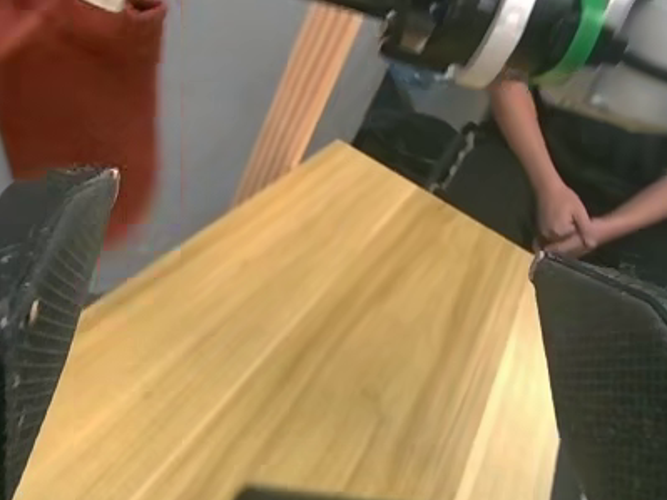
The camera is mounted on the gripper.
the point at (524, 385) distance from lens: 43.8 cm
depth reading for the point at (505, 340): 47.1 cm
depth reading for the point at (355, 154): 68.1 cm
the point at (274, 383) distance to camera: 39.9 cm
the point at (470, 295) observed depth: 50.7 cm
